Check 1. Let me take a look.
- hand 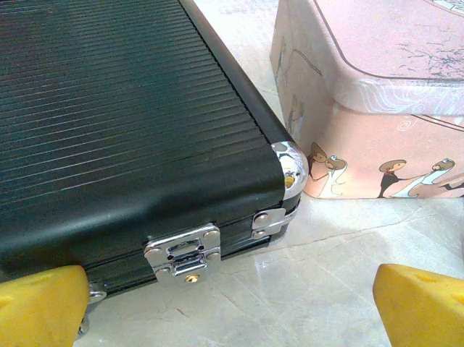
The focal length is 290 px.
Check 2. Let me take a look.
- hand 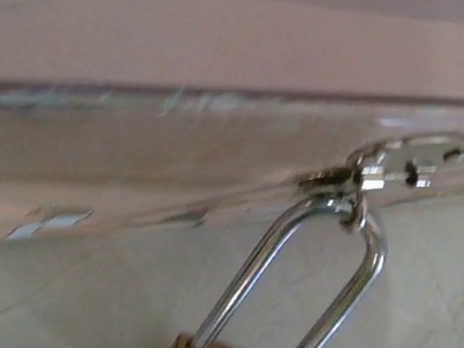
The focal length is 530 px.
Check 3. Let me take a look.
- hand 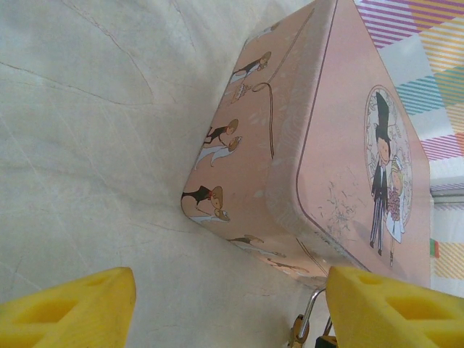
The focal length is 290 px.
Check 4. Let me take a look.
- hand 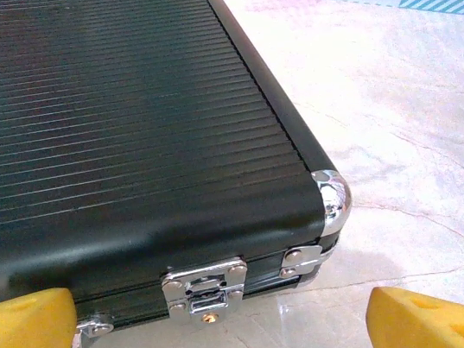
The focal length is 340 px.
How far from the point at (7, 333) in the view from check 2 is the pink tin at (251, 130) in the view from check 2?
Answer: 9.0cm
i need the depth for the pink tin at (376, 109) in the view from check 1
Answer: 11.8cm
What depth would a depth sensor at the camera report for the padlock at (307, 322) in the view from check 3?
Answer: 23.9cm
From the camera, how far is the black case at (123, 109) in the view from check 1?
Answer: 11.6cm
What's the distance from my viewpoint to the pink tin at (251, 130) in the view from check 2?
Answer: 6.7cm
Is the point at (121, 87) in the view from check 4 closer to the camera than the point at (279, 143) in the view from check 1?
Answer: no
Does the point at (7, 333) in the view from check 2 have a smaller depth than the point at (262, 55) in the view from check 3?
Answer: yes
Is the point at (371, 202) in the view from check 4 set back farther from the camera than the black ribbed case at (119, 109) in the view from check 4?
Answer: yes
